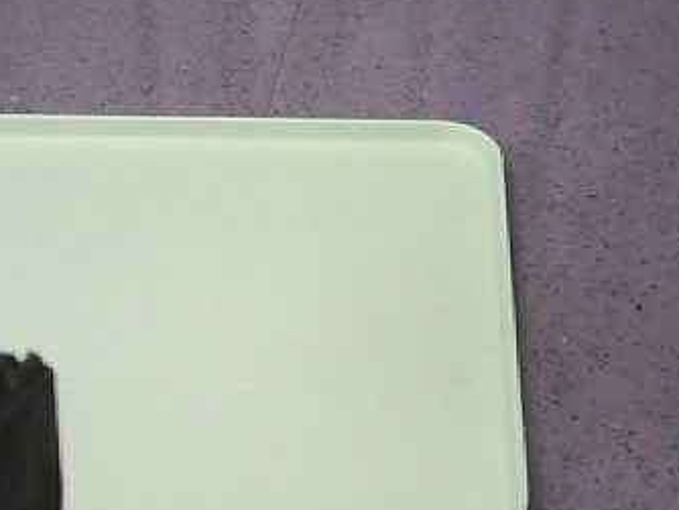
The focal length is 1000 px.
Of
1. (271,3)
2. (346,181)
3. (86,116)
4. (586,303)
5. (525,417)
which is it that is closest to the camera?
(525,417)

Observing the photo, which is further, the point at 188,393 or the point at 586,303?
the point at 586,303

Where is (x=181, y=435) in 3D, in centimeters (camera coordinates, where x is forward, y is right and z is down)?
(39.1, -6.0, 6.8)

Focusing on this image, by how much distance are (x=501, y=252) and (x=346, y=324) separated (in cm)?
8.0

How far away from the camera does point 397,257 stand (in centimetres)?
46.3

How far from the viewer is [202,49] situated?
2.082 ft

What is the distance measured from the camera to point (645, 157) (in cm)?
52.2

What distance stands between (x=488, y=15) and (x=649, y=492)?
0.378 metres

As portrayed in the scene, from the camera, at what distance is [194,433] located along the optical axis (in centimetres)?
39.2

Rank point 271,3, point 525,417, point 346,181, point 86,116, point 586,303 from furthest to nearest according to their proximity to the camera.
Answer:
point 271,3
point 86,116
point 346,181
point 586,303
point 525,417

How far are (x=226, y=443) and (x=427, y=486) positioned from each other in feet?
0.252

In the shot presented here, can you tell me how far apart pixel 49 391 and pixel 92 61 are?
540mm

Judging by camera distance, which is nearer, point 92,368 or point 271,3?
point 92,368

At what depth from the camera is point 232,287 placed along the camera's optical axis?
1.476 feet

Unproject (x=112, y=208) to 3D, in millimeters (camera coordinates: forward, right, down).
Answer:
(495, -112, -23)

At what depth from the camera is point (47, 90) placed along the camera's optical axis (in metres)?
0.600

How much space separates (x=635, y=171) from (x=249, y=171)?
199 millimetres

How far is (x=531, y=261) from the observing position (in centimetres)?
46.4

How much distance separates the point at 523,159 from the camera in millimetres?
524

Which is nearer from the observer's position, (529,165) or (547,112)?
(529,165)

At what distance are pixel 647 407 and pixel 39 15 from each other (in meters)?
0.488

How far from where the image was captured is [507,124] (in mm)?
551

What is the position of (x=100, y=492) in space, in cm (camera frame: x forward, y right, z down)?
(37.4, -8.6, 8.4)
